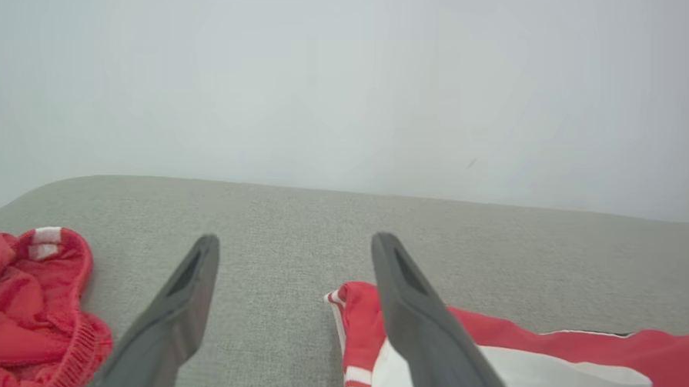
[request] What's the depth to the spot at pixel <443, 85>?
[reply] Around 0.59 m
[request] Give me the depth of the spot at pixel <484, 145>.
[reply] Around 0.63 m
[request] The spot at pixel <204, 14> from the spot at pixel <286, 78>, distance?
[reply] Around 0.14 m
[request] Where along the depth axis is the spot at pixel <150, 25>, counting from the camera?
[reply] Around 0.52 m
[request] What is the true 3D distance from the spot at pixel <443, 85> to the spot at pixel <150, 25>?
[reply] Around 0.43 m
